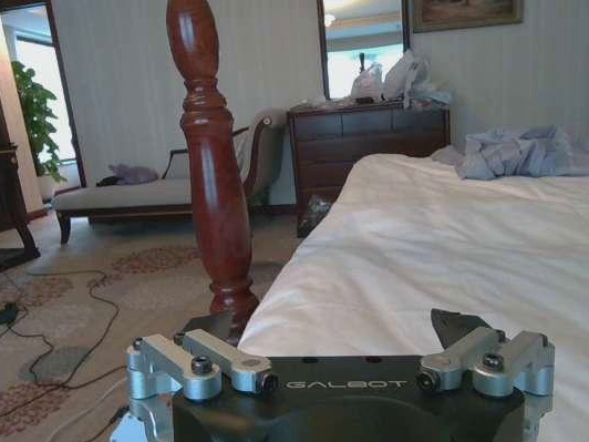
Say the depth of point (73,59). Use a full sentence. The distance between the lens and point (73,59) is 3.92 m.
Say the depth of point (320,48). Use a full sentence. The distance between the lens and point (320,48) is 3.43 m.
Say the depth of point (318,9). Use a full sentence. The distance between the lens and point (318,9) is 3.36 m.
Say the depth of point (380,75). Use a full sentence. The distance between the lens and point (380,75) is 3.18 m.
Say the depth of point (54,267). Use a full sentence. The distance between the lens and point (54,267) is 2.89 m.
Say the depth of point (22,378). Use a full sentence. The distance between the lens and point (22,378) is 1.56 m.
